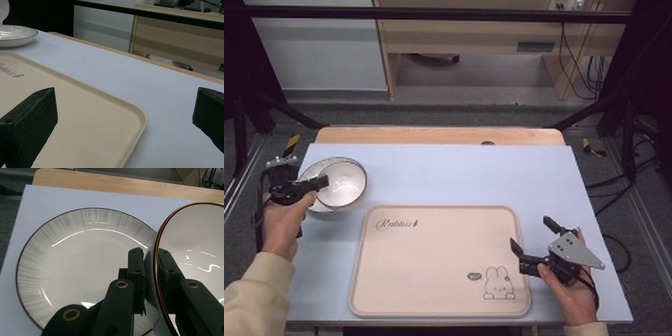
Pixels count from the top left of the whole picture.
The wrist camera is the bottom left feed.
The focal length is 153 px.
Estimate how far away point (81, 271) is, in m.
0.196
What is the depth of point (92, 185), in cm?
33.4
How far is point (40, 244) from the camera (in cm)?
18.1
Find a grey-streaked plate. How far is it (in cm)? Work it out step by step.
Position in the image: (81, 262)
Opposite edges: (27, 312), (117, 211)
Size in the image = √((117 − 27)² + (312 − 211)²) = 135 px
True size ≈ 16.7 cm
Depth = focal length × true size ÷ size in the image = 153 × 16.7 ÷ 135 = 18.9 cm
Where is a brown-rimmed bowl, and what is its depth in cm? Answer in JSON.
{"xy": [221, 269], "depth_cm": 13.6}
